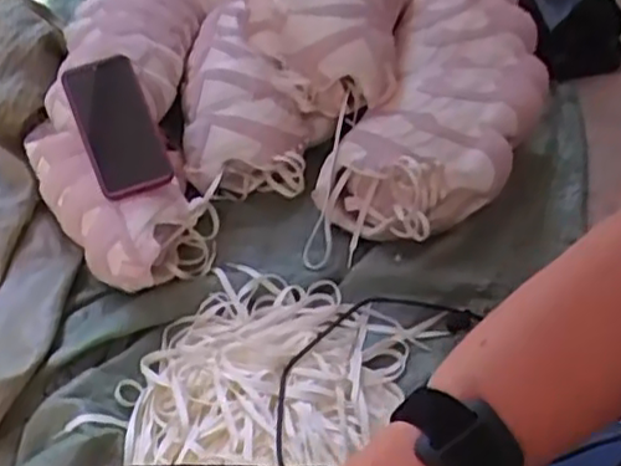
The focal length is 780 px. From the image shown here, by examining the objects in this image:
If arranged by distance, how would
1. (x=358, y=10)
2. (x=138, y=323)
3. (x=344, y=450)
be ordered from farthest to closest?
1. (x=358, y=10)
2. (x=138, y=323)
3. (x=344, y=450)

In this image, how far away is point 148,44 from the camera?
93.5 centimetres

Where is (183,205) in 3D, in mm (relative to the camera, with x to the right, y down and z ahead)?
(-146, -30, 896)

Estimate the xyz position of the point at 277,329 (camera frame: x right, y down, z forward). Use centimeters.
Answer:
(-3.7, 10.8, 86.0)

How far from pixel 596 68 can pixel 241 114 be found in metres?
0.58

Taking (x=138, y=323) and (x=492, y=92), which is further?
(x=492, y=92)

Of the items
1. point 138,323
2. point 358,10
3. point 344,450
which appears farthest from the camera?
point 358,10

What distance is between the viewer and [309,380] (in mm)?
810

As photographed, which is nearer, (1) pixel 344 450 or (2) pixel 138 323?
(1) pixel 344 450

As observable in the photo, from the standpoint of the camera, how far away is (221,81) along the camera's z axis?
3.247 feet

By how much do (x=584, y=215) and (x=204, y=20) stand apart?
22.42 inches

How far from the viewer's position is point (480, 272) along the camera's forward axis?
930mm

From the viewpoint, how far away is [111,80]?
866 mm

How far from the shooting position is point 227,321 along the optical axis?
2.913 feet

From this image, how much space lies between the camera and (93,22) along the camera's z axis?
0.98 m

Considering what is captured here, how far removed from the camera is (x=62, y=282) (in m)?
0.87

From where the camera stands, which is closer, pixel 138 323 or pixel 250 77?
pixel 138 323

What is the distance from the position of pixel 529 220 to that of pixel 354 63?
286 millimetres

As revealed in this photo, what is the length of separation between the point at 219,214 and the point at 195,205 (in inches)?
2.23

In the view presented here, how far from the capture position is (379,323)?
0.90m

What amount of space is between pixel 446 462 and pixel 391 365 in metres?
0.56

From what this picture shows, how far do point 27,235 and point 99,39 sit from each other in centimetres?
24.5

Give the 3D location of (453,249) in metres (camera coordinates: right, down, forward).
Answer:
(0.169, 0.021, 0.940)
